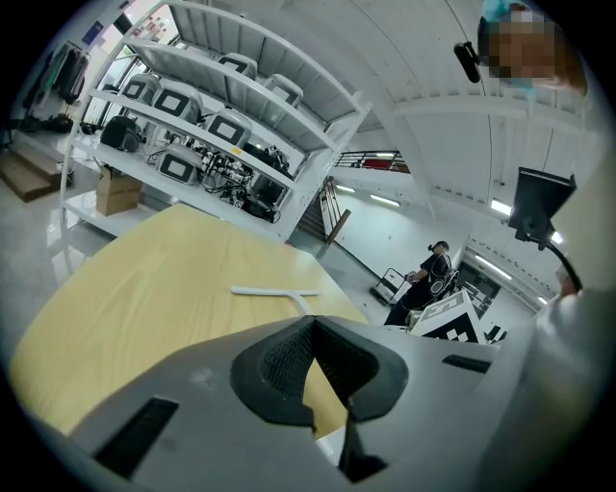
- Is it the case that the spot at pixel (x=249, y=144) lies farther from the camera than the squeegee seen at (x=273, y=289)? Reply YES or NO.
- YES.
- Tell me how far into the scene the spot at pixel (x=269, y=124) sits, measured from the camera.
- ~44.3 in.
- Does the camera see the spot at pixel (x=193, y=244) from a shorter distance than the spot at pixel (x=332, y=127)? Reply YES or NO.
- YES.
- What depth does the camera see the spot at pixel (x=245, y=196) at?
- ~46.5 in.
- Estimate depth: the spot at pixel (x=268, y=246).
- ~20.4 in.
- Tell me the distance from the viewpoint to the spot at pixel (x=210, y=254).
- ~11.3 in.
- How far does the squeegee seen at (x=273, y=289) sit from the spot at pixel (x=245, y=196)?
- ~45.3 in.
